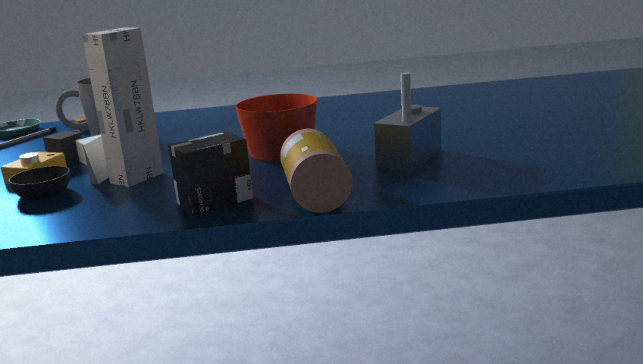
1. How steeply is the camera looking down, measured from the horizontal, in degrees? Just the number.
19
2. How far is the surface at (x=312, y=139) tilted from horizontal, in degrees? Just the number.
3
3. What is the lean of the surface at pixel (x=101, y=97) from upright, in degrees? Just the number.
0
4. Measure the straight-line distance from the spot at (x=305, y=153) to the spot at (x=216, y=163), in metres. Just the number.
0.100
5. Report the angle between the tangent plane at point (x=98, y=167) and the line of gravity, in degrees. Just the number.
12
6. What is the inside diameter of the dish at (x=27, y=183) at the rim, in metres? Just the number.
0.067
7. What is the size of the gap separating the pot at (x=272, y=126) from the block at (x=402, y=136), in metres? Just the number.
0.103
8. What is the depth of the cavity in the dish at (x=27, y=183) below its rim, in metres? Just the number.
0.019
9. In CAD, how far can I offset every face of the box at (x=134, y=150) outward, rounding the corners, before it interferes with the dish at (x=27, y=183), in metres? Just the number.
0.045
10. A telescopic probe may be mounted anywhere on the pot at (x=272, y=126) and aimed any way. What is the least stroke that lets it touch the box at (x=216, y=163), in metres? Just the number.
0.095
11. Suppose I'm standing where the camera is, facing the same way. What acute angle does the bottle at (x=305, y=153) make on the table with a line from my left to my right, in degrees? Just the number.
81
